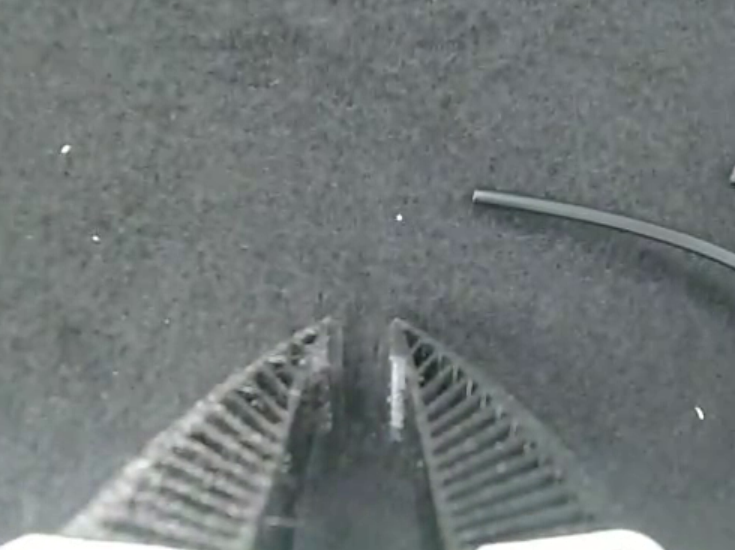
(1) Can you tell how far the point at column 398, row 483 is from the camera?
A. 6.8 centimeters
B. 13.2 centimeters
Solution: B.
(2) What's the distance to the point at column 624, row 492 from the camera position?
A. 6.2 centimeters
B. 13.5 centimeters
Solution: B.
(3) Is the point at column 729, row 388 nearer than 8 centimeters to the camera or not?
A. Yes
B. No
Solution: B.
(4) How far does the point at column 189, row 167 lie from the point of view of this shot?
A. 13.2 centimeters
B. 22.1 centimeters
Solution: A.
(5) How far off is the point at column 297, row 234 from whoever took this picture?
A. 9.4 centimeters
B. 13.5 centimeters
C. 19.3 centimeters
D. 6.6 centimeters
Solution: B.
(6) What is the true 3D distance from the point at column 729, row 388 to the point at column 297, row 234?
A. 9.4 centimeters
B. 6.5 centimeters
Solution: A.
